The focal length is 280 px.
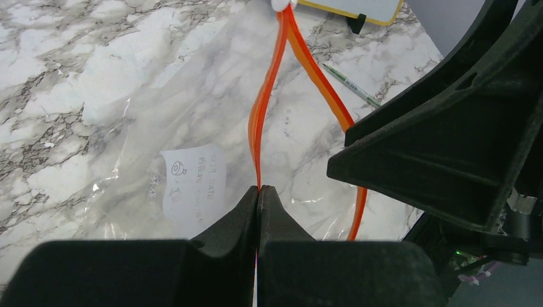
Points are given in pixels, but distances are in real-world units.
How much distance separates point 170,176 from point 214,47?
0.629ft

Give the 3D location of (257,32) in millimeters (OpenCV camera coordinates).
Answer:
(-26, -189, 420)

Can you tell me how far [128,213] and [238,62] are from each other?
0.812 ft

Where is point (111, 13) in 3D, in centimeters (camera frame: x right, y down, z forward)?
(-20.8, -18.3, 35.1)

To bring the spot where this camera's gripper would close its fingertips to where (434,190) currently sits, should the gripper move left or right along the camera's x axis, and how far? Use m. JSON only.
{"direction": "right", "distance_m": 0.085}

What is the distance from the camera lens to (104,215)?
0.308m

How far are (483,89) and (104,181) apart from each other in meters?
0.349

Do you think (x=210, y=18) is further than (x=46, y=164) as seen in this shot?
Yes

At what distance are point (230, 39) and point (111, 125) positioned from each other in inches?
7.86

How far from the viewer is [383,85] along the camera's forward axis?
490mm

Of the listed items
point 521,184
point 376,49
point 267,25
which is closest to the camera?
point 521,184

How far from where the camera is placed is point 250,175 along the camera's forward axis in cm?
37.5

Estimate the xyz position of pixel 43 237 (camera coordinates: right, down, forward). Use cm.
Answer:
(-24.0, 8.4, 28.5)

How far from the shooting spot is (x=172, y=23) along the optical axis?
0.377 m

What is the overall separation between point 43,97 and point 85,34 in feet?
0.300

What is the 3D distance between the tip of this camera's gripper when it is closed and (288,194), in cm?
24.5

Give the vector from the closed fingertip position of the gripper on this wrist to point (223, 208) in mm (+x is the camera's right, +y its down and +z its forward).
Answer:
(-57, 48, 206)

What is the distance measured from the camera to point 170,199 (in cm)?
33.5

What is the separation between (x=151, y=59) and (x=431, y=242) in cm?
50.6

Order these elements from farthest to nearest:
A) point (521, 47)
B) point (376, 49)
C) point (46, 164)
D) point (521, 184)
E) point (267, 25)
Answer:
point (376, 49) → point (267, 25) → point (46, 164) → point (521, 184) → point (521, 47)

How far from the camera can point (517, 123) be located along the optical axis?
4.18 inches

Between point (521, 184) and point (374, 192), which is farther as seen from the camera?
point (374, 192)

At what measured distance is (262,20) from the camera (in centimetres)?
42.8

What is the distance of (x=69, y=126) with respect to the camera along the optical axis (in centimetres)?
31.2

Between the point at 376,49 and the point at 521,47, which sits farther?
the point at 376,49

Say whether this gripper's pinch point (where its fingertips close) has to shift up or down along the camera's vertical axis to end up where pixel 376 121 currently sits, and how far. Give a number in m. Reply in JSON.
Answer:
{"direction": "up", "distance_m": 0.043}

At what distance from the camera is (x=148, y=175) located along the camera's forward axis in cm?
33.2
